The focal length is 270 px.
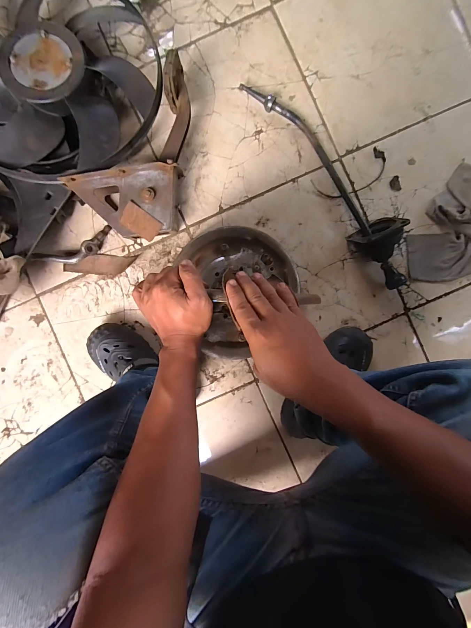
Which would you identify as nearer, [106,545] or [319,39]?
[106,545]

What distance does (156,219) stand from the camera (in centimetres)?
60.0

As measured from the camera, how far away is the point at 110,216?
0.598 m

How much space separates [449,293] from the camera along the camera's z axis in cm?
65.0

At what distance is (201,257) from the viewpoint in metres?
0.635

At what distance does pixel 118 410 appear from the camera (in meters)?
0.410

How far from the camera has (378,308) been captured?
2.146ft

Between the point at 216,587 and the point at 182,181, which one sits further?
the point at 182,181

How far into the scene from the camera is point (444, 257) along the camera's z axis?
637mm

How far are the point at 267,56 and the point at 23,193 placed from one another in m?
0.636

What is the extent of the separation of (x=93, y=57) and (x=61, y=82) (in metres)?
0.096

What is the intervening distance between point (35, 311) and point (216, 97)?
665mm

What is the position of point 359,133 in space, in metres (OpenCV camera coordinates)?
(0.289, -0.421, 0.639)

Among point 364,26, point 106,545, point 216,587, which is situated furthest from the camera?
point 364,26

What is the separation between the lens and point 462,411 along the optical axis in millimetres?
289

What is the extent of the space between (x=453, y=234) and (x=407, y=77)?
1.241 ft

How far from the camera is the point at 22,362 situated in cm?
65.6

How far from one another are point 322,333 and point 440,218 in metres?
0.377

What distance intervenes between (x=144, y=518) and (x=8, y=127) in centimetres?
73.4

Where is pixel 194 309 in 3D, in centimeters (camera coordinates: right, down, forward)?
(-4.8, -0.5, 31.9)

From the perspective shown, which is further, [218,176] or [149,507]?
[218,176]

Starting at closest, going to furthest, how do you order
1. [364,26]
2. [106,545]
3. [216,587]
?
[106,545] → [216,587] → [364,26]

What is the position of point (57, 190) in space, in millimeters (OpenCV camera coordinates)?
(-402, -278, 616)
